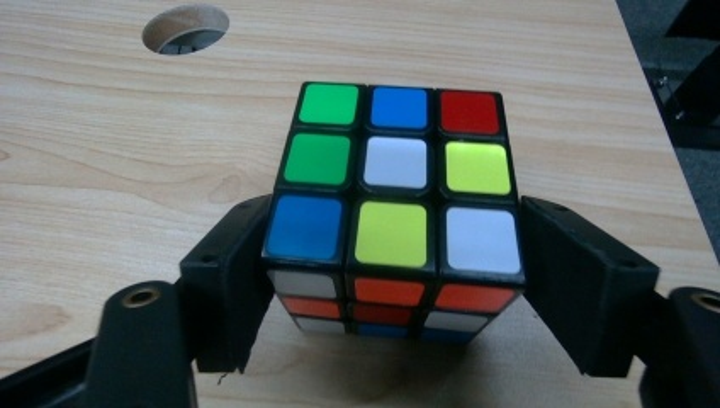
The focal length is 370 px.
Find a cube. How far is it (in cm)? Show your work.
Pixel: (394, 170)
Opposite edges: (272, 203), (516, 220)
Span in pixels = sqrt((516 - 272)^2 + (220 - 203)^2) = 245 px
Actual span ≈ 5.0 cm
Distance from the camera = focal length * actual span / span in pixels = 370 * 5.0 / 245 = 7.6 cm
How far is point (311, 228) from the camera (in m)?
0.074
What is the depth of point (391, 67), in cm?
19.1
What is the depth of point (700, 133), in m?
0.961
